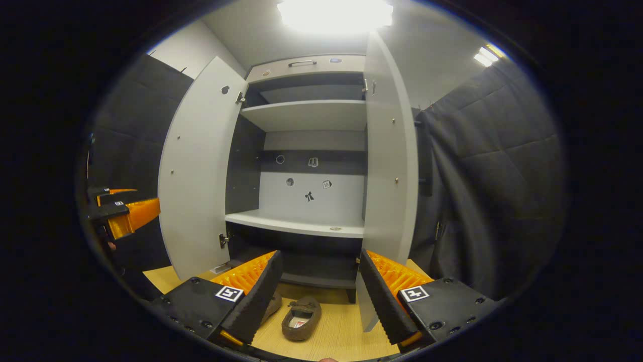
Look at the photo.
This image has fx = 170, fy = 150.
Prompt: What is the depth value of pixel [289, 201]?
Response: 732 mm from the camera.

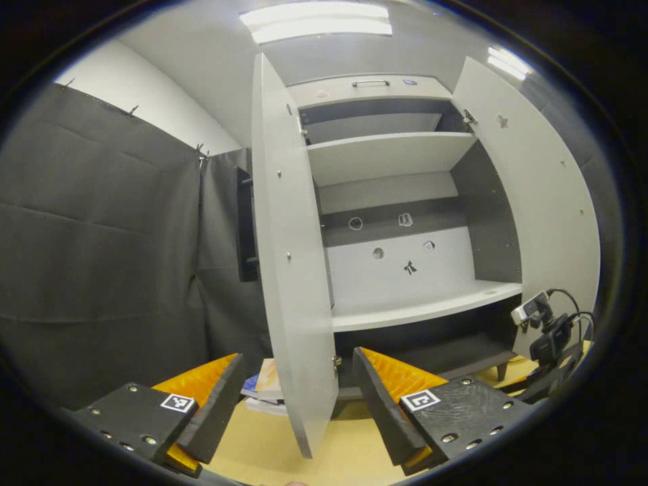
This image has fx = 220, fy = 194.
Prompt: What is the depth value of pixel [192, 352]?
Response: 722 mm from the camera.

